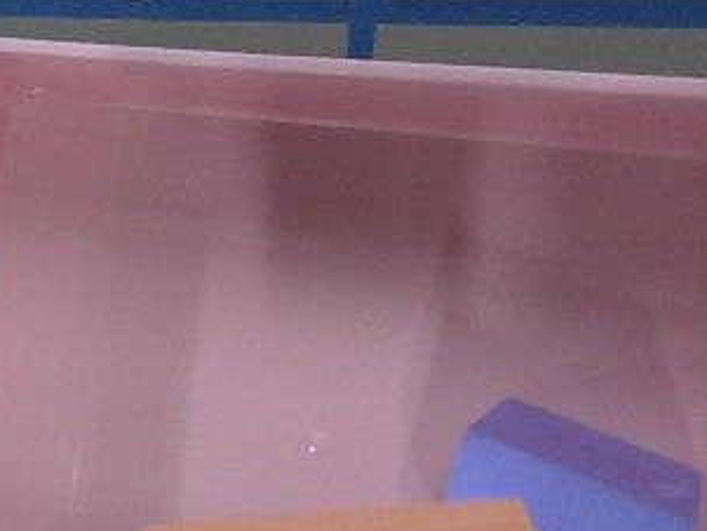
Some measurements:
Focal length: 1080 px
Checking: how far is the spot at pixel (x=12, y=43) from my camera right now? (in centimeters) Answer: 31.0 centimeters
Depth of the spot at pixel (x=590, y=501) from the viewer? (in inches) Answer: 11.7 inches
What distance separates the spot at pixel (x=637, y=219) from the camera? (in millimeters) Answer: 348 millimeters
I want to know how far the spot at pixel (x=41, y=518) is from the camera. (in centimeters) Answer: 42.9 centimeters
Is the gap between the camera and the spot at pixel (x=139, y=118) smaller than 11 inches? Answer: no
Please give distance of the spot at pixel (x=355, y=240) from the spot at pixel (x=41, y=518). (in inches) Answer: 6.8 inches
